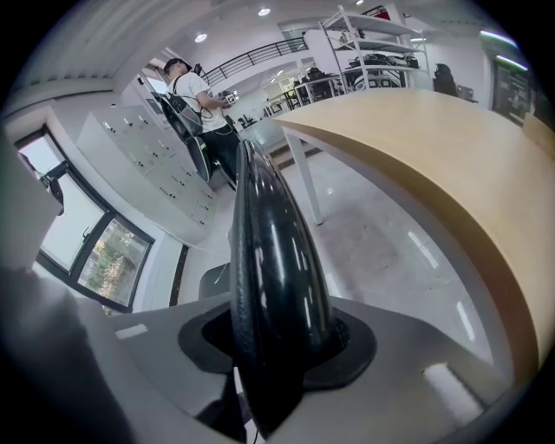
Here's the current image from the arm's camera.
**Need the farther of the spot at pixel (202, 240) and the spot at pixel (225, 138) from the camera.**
the spot at pixel (202, 240)

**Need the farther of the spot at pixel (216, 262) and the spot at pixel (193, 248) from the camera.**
the spot at pixel (193, 248)

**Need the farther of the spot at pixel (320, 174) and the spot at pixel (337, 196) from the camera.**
the spot at pixel (320, 174)

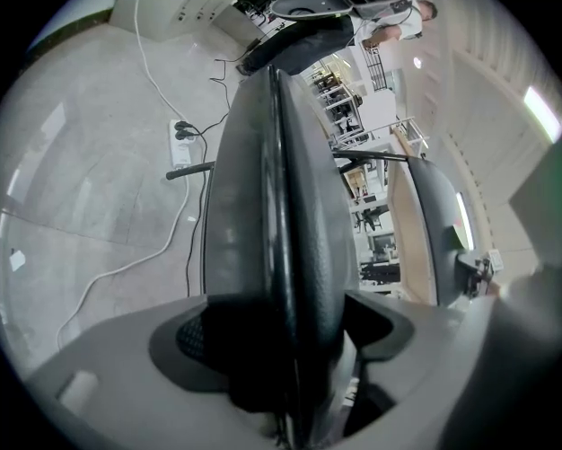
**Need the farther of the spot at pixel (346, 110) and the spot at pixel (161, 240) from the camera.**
the spot at pixel (346, 110)

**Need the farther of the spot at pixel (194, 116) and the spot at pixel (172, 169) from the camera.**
the spot at pixel (194, 116)

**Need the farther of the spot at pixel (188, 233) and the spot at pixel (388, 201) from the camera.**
the spot at pixel (388, 201)

